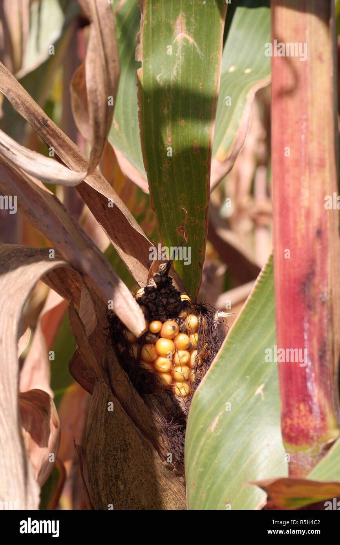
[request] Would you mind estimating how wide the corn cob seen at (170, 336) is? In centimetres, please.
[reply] 5.0 centimeters
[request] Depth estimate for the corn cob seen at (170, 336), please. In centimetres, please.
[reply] 29.7 centimeters
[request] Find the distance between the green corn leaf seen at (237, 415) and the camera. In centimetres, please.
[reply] 27.4 centimeters
